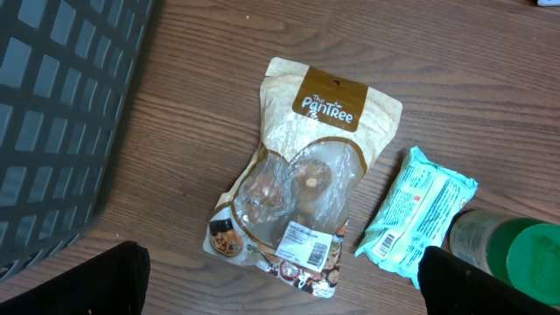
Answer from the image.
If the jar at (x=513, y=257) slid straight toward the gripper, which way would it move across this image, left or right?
left

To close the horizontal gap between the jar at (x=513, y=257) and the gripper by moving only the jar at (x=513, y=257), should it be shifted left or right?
left

